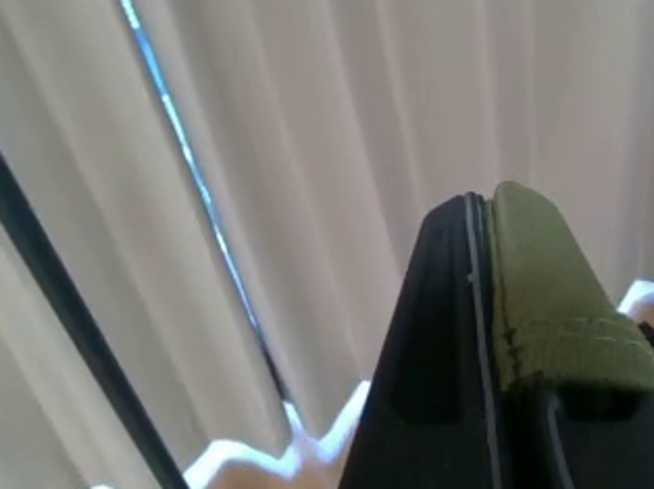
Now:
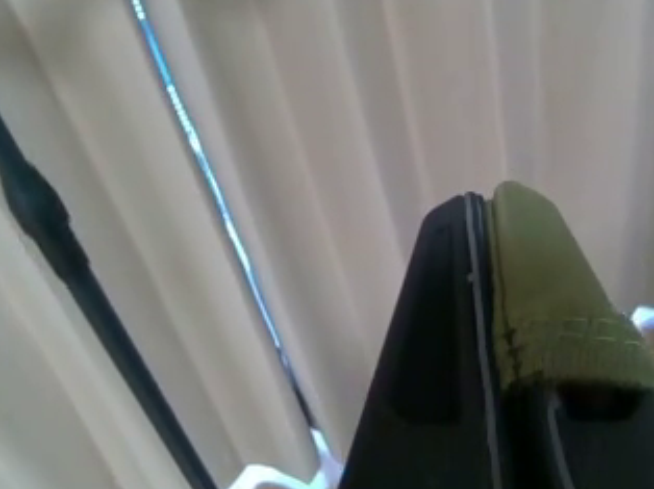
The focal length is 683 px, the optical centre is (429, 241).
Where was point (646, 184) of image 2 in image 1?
[647, 136]
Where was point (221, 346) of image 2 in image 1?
[182, 301]
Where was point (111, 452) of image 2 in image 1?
[60, 421]
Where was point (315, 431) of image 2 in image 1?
[287, 404]
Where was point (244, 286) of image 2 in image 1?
[206, 228]
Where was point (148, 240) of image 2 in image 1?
[99, 173]
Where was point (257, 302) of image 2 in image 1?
[220, 249]
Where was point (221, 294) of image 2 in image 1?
[180, 237]
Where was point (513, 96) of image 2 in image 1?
[503, 24]
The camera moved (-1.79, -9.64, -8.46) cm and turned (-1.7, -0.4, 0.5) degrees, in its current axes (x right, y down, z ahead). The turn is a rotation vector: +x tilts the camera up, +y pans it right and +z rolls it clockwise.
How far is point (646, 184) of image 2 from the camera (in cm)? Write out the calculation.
Same point in image 1: (647, 136)
Lens distortion: small
Corrected for the turn = (647, 136) rotated by (1.7, 0.4, -0.5) degrees = (652, 113)
Disparity in y = 113 - 184 = -71 px
Pixels from centre = 113 - 241 = -128 px
Depth = (focal length · move down - pixels from centre · move ahead) / disparity = (683 · (-9.64) - (-128) · (-8.46)) / (-71) = (-6584.12 - 1082.88) / (-71) = -7667 / (-71) = 108.0 cm
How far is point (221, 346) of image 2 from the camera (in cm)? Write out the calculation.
Same point in image 1: (182, 301)
Lens distortion: small
Corrected for the turn = (182, 301) rotated by (1.7, 0.4, -0.5) degrees = (188, 283)
Disparity in y = 283 - 346 = -63 px
Pixels from centre = 283 - 241 = 42 px
Depth = (focal length · move down - pixels from centre · move ahead) / disparity = (683 · (-9.64) - 42 · (-8.46)) / (-63) = (-6584.12 - (-355.32)) / (-63) = -6228.8 / (-63) = 98.9 cm
